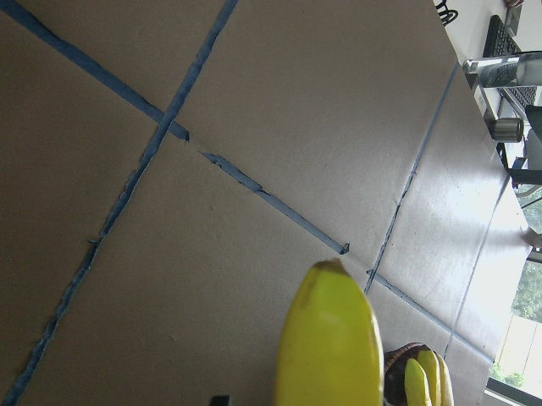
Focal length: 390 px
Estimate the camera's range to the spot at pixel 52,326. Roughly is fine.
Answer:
29 cm from the camera.
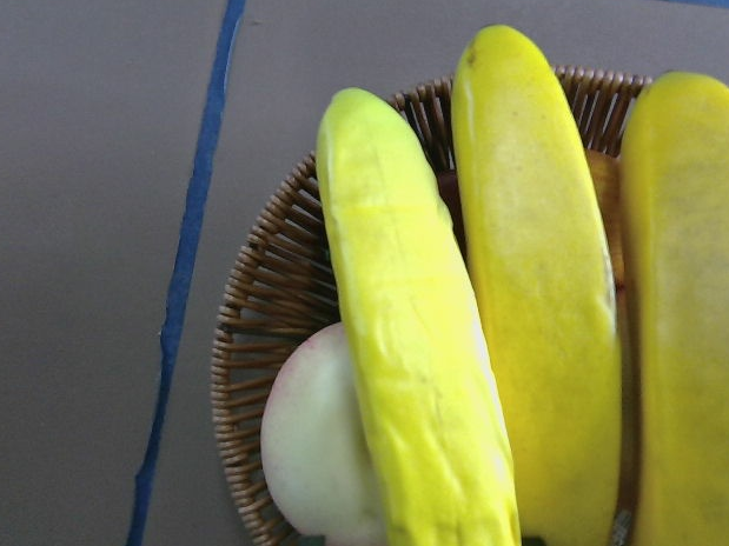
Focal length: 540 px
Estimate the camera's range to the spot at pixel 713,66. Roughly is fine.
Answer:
24 cm from the camera.
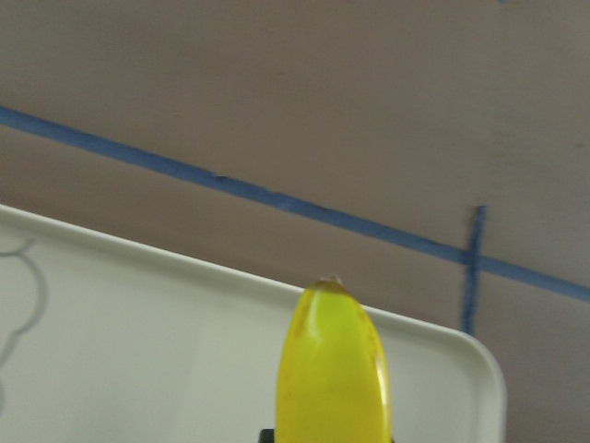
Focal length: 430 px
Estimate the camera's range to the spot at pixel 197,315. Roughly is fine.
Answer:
23 cm from the camera.
